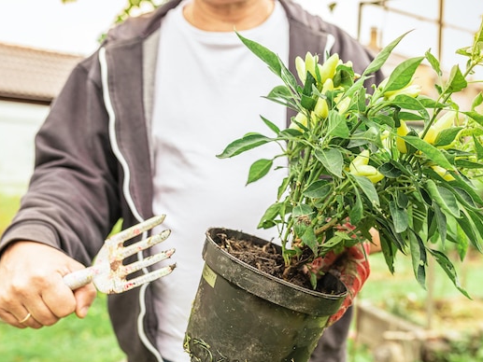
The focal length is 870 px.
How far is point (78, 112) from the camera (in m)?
1.354
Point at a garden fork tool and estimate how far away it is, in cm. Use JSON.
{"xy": [114, 265], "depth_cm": 108.3}
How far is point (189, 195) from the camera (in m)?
1.288
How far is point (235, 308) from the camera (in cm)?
97.0
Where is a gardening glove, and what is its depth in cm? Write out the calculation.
Pixel: (347, 271)
Endpoints: (327, 324), (376, 235)
Apparent size = √((376 - 327)² + (324 - 235)²) = 102 px
Real size ≈ 12.6 cm
Depth = focal length · real size / apparent size = 870 · 12.6 / 102 = 107.5 cm
